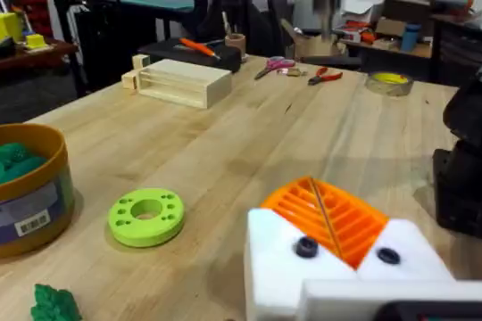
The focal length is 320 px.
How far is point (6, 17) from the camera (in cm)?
134.5
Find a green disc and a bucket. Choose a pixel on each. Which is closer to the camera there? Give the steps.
Green disc: pixel (147, 212), depth ≈ 40.6 cm
Bucket: pixel (10, 217), depth ≈ 31.3 cm
Comparison: 31.3 < 40.6
Answer: bucket
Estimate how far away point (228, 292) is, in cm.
32.1
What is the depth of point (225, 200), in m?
0.436
